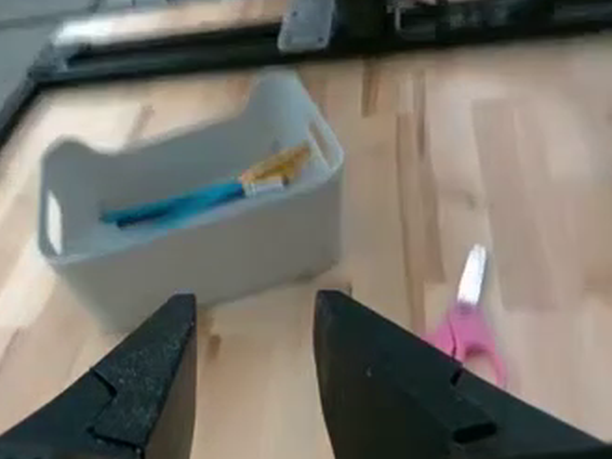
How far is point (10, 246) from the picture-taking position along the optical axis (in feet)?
1.555

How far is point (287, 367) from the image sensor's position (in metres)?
0.364

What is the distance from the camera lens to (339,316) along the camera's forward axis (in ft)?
0.313

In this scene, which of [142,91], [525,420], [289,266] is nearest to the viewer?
[525,420]

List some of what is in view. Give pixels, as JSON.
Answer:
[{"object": "bin", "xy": [192, 214]}]

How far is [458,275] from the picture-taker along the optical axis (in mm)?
401

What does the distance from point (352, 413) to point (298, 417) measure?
0.264 m

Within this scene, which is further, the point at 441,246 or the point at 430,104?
the point at 430,104

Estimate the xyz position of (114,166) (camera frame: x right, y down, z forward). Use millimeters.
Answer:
(-149, -49, 451)

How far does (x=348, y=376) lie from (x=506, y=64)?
53.1 cm

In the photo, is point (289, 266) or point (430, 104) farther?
point (430, 104)

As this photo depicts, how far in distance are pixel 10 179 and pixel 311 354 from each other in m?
0.357

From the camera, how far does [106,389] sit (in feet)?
0.220

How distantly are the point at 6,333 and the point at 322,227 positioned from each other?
237mm

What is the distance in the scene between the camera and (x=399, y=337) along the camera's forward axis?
0.089 metres

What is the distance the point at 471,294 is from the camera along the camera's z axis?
1.268ft

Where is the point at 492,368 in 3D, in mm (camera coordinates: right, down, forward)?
(99, 76, 352)

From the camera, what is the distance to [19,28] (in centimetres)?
330.8
